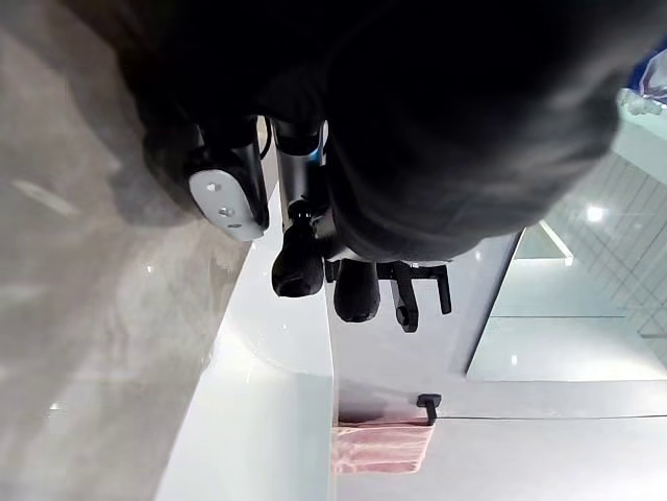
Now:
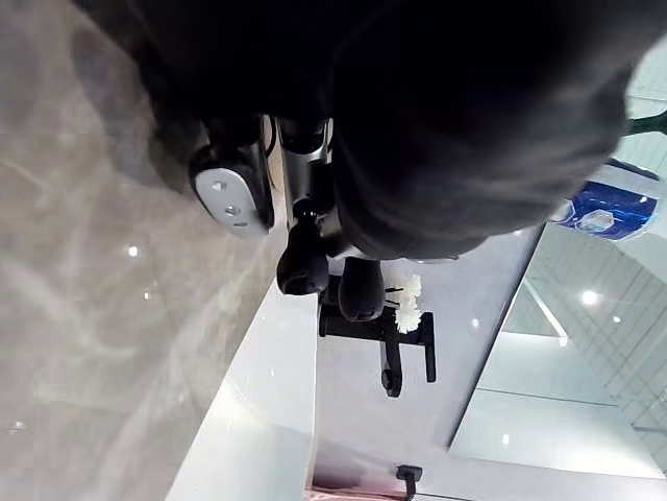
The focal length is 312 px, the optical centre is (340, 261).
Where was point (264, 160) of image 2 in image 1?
on the gripper
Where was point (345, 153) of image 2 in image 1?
on the gripper
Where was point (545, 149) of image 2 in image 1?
on the gripper
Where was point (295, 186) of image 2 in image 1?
on the gripper
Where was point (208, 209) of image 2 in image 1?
moved
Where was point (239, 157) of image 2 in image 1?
on the gripper
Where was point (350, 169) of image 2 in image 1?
on the gripper
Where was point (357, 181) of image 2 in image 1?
on the gripper
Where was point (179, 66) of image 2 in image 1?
on the gripper
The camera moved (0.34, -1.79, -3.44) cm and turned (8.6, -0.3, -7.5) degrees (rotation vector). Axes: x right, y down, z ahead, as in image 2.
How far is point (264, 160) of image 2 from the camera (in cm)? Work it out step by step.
Match in image 1: it moves with the camera, so can't triangulate
Depth by eye ~ 9.1 cm
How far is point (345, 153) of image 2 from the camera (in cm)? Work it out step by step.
Match in image 1: it moves with the camera, so can't triangulate
Depth by eye ~ 6.0 cm
